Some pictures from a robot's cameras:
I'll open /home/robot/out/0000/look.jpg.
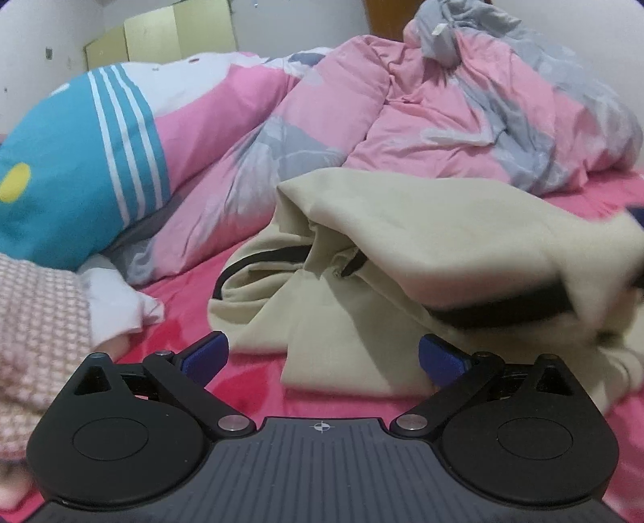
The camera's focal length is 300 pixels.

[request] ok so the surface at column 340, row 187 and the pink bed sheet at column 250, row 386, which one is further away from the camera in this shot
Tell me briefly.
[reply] Probably the surface at column 340, row 187.
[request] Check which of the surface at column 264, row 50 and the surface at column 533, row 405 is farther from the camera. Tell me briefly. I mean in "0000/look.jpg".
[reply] My answer is the surface at column 264, row 50.
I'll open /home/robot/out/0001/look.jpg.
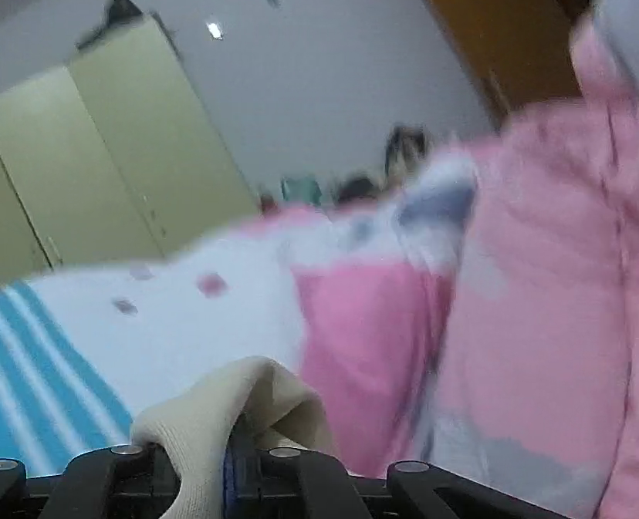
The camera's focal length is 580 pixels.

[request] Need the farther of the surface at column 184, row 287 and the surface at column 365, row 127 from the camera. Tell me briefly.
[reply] The surface at column 365, row 127 is further.
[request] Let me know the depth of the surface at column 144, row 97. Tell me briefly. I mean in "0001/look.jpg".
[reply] Approximately 1.799 m.
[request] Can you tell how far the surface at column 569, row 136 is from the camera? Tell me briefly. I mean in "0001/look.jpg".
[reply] The surface at column 569, row 136 sits about 0.521 m away.
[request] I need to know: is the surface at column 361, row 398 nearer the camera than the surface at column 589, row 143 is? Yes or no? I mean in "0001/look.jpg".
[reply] yes
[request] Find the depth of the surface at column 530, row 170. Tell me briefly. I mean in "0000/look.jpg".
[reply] That's 0.308 m.
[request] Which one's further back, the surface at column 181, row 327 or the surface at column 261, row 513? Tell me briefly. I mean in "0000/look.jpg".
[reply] The surface at column 181, row 327 is farther.
